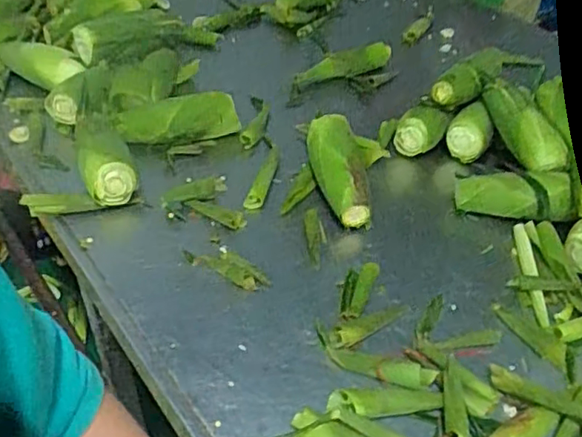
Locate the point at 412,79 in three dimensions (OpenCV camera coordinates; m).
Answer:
(0.253, -0.290, 1.215)

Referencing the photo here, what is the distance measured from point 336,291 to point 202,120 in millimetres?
364

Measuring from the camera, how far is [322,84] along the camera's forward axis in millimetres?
1124

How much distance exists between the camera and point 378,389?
0.719 m

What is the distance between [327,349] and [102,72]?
63.8cm

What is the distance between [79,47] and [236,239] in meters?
0.480

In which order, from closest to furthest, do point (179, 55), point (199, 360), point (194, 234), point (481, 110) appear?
1. point (199, 360)
2. point (194, 234)
3. point (481, 110)
4. point (179, 55)

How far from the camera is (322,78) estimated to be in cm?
112.1

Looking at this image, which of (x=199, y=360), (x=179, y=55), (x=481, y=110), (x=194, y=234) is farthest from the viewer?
(x=179, y=55)

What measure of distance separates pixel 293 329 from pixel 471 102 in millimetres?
525

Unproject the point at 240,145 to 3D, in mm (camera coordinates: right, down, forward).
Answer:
(-82, -120, 949)

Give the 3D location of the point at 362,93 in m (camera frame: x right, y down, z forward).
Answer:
(0.138, -0.242, 1.128)

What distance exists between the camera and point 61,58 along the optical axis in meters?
1.080

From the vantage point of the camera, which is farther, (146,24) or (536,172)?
(146,24)

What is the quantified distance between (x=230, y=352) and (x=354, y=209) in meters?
0.262

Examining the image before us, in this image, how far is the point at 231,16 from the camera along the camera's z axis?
1200 mm

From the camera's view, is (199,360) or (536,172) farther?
(536,172)

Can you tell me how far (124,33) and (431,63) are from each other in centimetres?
64.2

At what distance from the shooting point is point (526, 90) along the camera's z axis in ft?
2.965

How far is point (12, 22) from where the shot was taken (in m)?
1.149

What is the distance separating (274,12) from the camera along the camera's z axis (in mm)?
1237

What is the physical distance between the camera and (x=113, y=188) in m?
0.817

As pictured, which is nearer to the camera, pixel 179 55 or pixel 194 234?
pixel 194 234
